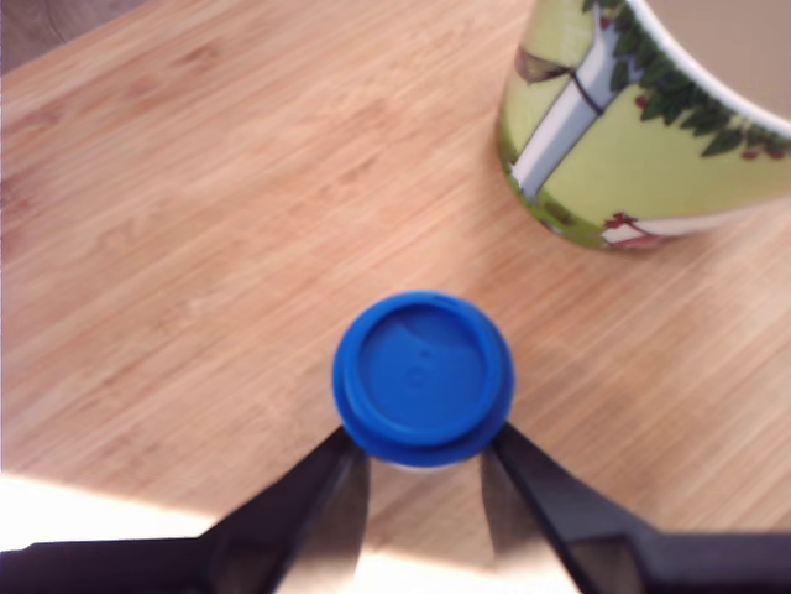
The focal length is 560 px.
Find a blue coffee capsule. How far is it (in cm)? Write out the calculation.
Position in the image: (423, 378)
Edges: (422, 292), (422, 467)
Apparent span = 467 - 292 = 175 px
Physical span ≈ 3.1 cm
Depth = focal length · physical span / apparent span = 560 · 3.1 / 175 = 9.9 cm
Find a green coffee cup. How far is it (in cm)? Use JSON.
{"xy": [643, 136], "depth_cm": 10.3}
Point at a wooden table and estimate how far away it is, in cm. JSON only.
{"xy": [186, 246], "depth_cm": 15.1}
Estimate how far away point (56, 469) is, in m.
0.137
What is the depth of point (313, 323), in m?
0.151
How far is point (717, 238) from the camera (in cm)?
17.0
